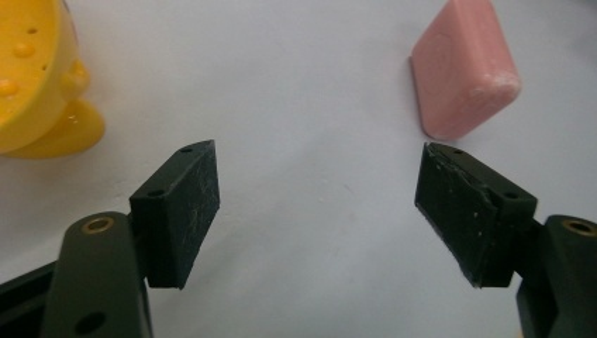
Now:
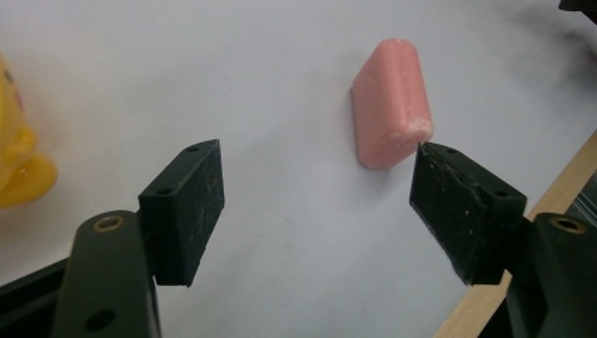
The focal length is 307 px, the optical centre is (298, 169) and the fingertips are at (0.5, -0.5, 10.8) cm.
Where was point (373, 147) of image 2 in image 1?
[445, 109]
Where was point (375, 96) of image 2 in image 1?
[447, 54]
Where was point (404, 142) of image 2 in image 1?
[488, 99]
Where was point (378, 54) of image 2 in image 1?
[448, 10]
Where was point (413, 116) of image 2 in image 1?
[497, 69]
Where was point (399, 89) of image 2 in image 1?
[478, 42]
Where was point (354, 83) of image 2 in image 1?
[413, 51]
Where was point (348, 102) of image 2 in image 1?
[407, 70]
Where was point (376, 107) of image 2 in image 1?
[449, 65]
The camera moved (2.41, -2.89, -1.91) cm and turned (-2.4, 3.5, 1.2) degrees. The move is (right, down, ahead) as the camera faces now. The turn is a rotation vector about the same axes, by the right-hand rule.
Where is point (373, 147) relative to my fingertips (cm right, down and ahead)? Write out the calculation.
In image 1: (445, 109)
Lens distortion: small
Without the rotation = (445, 109) rotated by (2.4, -3.5, -1.2) degrees = (422, 94)
Disparity in y = 94 - 147 = -53 px
Pixels from centre = 94 - 169 = -75 px
Depth = (focal length * move down - pixels from centre * move ahead) / disparity = (307 * (-2.89) - (-75) * (-1.91)) / (-53) = (-887.23 - 143.25) / (-53) = -1030.48 / (-53) = 19.4 cm
Right of the camera = (x - centre x) * depth / focal length = (373 - 298) * 19.4 / 307 = 4.7 cm
Down from the camera = (y - centre y) * depth / focal length = (147 - 169) * 19.4 / 307 = -1.4 cm
Offset = (right, down, depth) - fingertips = (4.7, -1.4, 19.4) - (0.5, -0.5, 10.8) = (4.2, -0.9, 8.6) cm
If I closed now, would that point be between the fingertips? no
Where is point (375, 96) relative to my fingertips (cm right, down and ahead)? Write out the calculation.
In image 1: (447, 54)
Lens distortion: small
Without the rotation = (447, 54) rotated by (2.4, -3.5, -1.2) degrees = (424, 40)
Disparity in y = 40 - 96 = -56 px
Pixels from centre = 40 - 169 = -129 px
Depth = (focal length * move down - pixels from centre * move ahead) / disparity = (307 * (-2.89) - (-129) * (-1.91)) / (-56) = (-887.23 - 246.39) / (-56) = -1133.62 / (-56) = 20.2 cm
Right of the camera = (x - centre x) * depth / focal length = (375 - 298) * 20.2 / 307 = 5.1 cm
Down from the camera = (y - centre y) * depth / focal length = (96 - 169) * 20.2 / 307 = -4.8 cm
Offset = (right, down, depth) - fingertips = (5.1, -4.8, 20.2) - (0.5, -0.5, 10.8) = (4.6, -4.3, 9.4) cm
If I closed now, would that point be between the fingertips? no
